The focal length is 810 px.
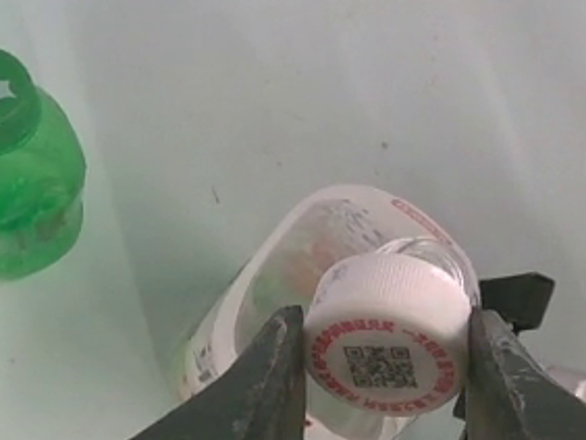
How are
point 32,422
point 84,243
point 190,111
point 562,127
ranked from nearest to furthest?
point 32,422 < point 84,243 < point 190,111 < point 562,127

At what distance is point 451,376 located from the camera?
0.453ft

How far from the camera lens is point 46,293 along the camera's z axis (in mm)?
406

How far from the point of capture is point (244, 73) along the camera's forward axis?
0.465 metres

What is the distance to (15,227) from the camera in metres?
0.322

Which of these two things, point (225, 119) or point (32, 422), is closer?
point (32, 422)

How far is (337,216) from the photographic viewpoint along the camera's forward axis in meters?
0.263

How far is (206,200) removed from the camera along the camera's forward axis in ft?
1.441

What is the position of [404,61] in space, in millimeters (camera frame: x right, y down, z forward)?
(69, -97, 495)

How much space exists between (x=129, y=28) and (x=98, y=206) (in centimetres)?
10.3

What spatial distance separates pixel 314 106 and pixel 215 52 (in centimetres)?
6.3

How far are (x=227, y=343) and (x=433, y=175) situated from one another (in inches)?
9.69

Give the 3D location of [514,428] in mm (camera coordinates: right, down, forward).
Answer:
(26, 24, 91)

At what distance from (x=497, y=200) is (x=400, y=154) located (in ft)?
0.221

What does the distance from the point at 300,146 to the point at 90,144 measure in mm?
111

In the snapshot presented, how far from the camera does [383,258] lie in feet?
0.459

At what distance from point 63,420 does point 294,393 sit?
0.292m

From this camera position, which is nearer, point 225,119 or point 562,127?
point 225,119

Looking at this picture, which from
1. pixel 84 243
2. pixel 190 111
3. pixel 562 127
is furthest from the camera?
pixel 562 127

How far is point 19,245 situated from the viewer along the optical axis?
34.5 cm

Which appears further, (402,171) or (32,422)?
(402,171)

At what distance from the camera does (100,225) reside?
16.60 inches

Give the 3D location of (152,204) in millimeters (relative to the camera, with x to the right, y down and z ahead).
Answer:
(-71, -8, 431)
